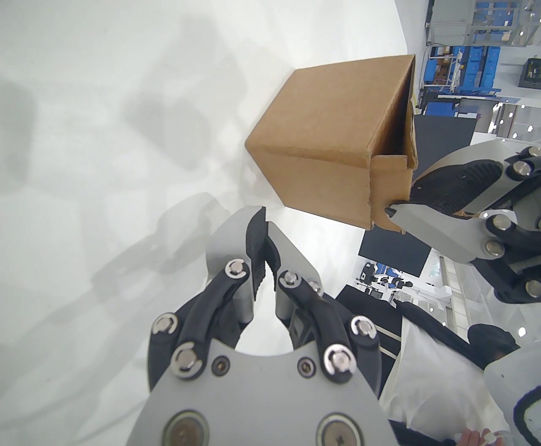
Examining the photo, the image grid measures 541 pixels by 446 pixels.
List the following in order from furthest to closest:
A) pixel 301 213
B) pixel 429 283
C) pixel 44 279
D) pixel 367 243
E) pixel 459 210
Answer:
1. pixel 429 283
2. pixel 367 243
3. pixel 301 213
4. pixel 459 210
5. pixel 44 279

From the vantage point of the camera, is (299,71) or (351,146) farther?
(299,71)

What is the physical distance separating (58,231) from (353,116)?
0.144 meters

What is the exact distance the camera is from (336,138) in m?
0.103

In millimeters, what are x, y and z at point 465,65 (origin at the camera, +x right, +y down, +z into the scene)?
(5162, -4115, 4534)

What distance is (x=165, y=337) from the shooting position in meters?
0.065

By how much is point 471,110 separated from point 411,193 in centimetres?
774.4

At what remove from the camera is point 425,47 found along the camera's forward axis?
424.2cm

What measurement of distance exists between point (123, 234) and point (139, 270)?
0.073 feet

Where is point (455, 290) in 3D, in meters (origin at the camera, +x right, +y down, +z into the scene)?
(4.159, 1.399, 4.120)

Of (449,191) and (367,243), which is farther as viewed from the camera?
(367,243)

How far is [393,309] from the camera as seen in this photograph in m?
0.705

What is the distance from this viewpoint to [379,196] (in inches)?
4.67

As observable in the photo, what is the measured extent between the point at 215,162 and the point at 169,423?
0.382 feet

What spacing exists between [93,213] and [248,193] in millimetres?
96

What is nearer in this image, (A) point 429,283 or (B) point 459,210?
(B) point 459,210

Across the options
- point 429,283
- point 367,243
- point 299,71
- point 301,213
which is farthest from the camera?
point 429,283

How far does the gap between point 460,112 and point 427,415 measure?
7468 mm

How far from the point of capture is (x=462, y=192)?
110 millimetres

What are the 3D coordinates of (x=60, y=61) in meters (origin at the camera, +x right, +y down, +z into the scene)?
(-0.069, -0.056, 0.060)

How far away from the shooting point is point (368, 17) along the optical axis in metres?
0.229

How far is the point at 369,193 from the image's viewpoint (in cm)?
11.5

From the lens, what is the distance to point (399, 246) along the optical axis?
1.003 m
